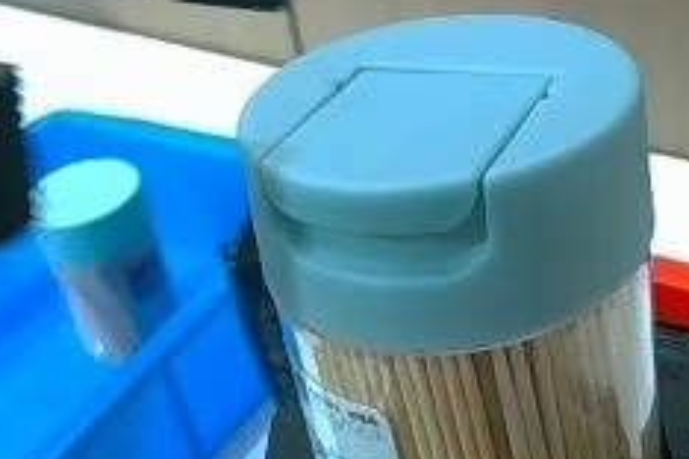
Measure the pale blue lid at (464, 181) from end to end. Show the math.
Real span ≈ 4.2 cm
Opposite edges: (251, 208), (645, 159)
Span in the image = √((645 − 251)² + (208 − 159)²) = 397 px
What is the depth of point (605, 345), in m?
0.123
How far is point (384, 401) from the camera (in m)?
0.121
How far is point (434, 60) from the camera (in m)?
0.134
